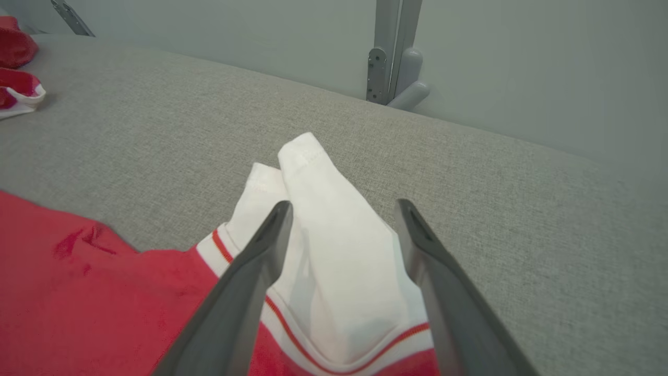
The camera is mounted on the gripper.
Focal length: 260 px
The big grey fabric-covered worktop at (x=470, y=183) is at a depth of 19.4 centimeters.
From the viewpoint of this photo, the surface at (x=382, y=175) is 19.5 centimeters away.
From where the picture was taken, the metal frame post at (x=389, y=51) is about 49.1 centimeters away.
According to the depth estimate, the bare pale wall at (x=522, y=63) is 41.5 centimeters from the camera.
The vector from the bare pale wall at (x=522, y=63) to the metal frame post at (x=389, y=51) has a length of 22.5 centimeters.
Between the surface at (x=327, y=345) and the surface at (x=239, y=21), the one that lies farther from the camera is the surface at (x=239, y=21).
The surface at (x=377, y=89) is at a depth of 56.3 centimeters.
